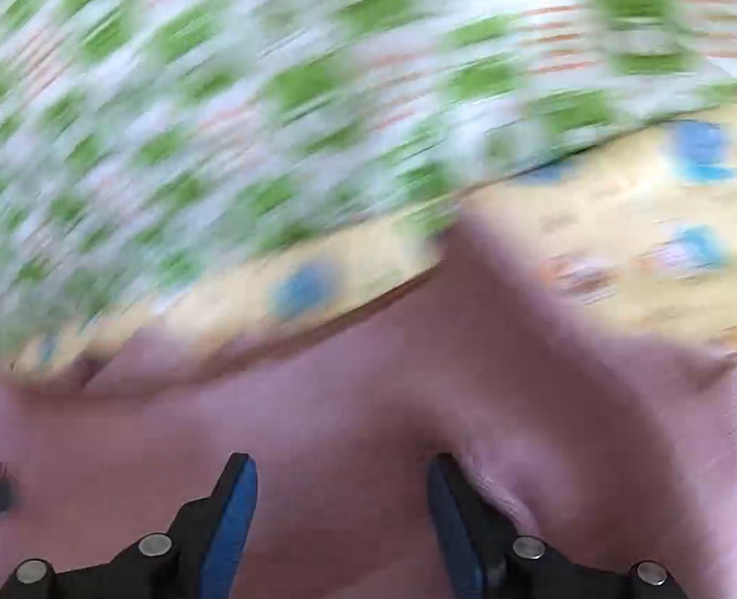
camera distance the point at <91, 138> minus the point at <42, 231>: -3.5 cm
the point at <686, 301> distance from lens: 13.0 cm
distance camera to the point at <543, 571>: 6.3 cm
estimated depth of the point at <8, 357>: 31.3 cm
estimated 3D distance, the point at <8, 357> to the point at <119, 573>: 39.6 cm
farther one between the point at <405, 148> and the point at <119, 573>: the point at <405, 148>
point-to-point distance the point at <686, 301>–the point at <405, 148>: 13.3 cm
